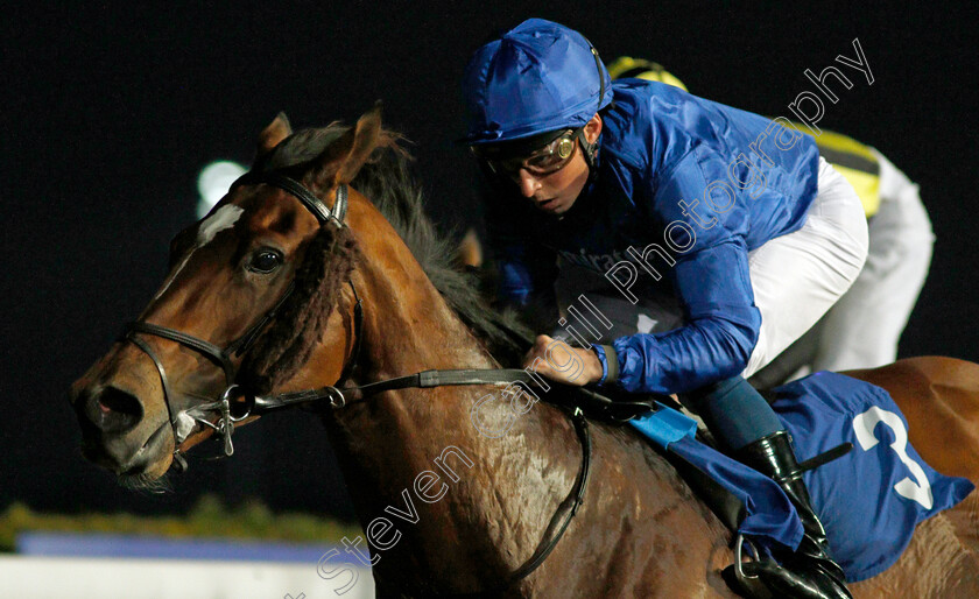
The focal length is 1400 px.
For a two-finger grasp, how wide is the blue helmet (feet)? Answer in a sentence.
The blue helmet is roughly 0.8 feet across.
